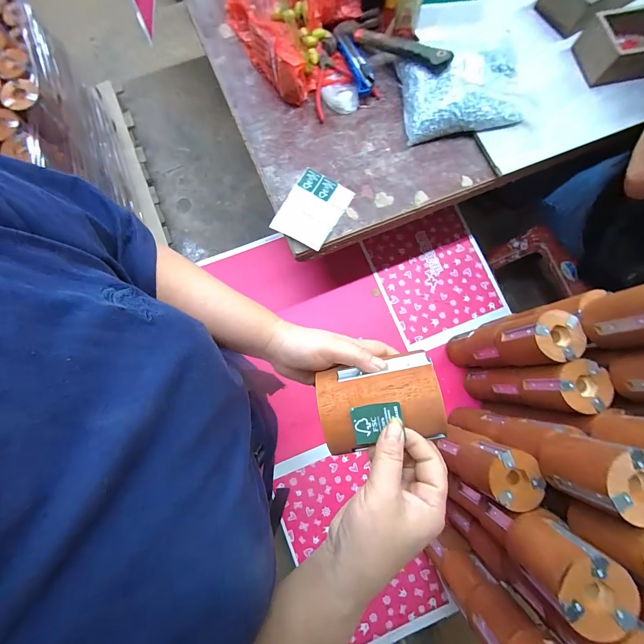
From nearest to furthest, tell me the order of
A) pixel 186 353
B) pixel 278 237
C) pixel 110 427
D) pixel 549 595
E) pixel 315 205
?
pixel 110 427 → pixel 186 353 → pixel 549 595 → pixel 315 205 → pixel 278 237

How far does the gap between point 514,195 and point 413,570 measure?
1.212 metres

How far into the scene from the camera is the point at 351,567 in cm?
19.3

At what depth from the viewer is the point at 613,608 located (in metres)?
0.328

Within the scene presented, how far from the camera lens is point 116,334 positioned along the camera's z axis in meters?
0.168

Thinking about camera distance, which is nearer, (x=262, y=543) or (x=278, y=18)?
(x=262, y=543)

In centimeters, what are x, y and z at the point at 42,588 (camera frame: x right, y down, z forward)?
(-10.0, 9.5, 11.0)

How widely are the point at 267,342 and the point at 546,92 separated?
2.494 ft

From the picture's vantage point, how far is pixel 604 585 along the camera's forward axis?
0.335 meters

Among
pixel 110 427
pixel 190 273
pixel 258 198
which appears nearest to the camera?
pixel 110 427

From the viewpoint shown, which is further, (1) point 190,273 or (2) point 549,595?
(2) point 549,595

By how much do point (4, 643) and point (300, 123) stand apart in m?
0.711

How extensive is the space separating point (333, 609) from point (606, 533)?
0.386 m

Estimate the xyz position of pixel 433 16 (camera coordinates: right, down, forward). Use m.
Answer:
(0.235, -0.652, 0.686)

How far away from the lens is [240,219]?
53.94 inches

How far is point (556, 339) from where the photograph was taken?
499mm

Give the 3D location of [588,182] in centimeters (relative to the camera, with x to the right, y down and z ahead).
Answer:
(60.0, -31.6, 73.3)

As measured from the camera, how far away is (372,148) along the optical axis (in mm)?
609

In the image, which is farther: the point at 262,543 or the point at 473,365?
the point at 473,365

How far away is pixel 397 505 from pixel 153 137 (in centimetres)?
161.4

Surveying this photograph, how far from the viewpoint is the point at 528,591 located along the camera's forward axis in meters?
0.459

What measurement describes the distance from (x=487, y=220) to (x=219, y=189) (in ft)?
3.508

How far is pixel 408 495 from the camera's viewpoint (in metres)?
0.221
